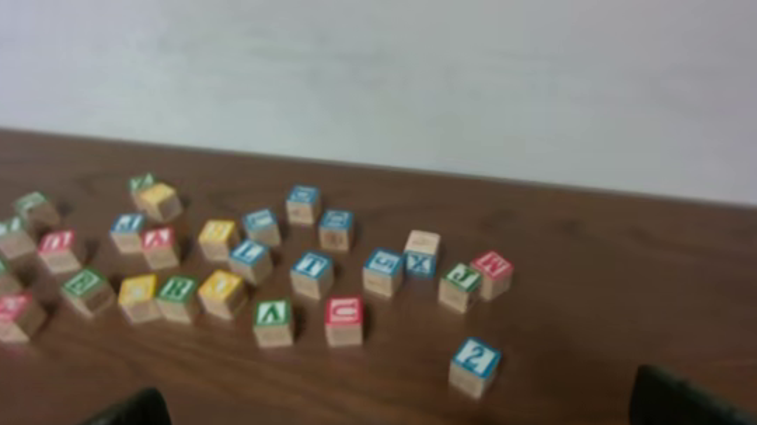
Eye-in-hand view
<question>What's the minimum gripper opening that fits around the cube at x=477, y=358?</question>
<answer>Probably around 3.2 centimetres.</answer>
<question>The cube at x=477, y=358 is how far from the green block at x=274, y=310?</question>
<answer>Straight line: 17.6 centimetres.</answer>
